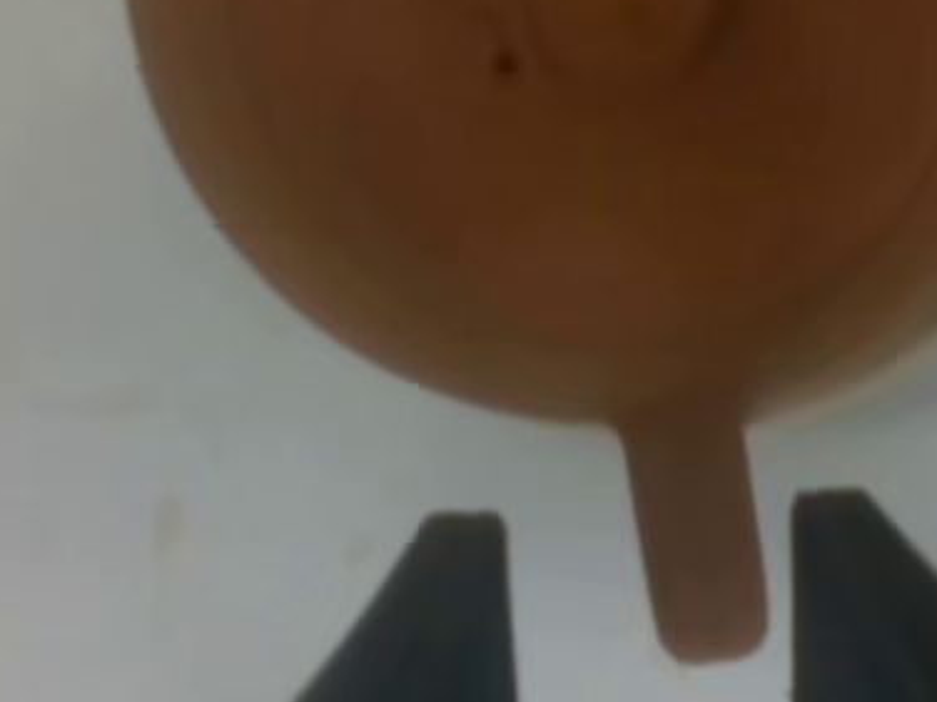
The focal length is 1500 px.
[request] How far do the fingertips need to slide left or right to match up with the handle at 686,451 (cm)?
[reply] right 1.0 centimetres
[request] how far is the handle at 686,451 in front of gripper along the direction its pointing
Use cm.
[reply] 6.3 centimetres
